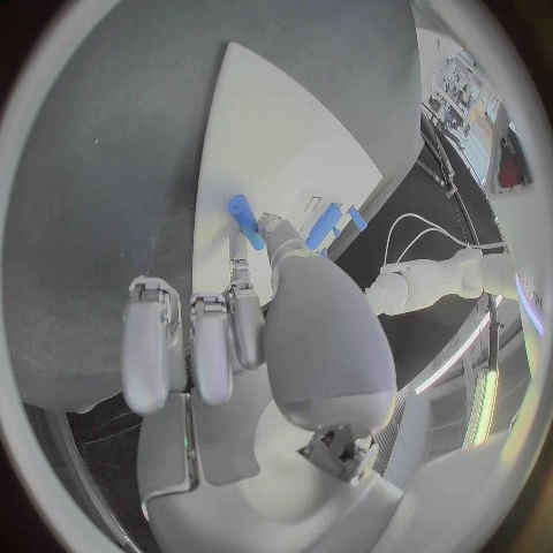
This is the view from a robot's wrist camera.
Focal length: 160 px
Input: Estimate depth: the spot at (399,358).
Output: The z-distance from the camera to the spot at (399,358) is 774 millimetres.
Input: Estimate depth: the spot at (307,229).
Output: The z-distance from the camera to the spot at (307,229) is 199 millimetres.
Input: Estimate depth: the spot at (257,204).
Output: The z-distance from the camera to the spot at (257,204) is 131 millimetres.
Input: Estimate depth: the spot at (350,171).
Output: The z-distance from the camera to the spot at (350,171) is 181 millimetres.
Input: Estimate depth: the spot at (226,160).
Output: The z-distance from the camera to the spot at (226,160) is 84 millimetres.
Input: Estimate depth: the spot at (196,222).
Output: The z-distance from the camera to the spot at (196,222) is 104 millimetres.
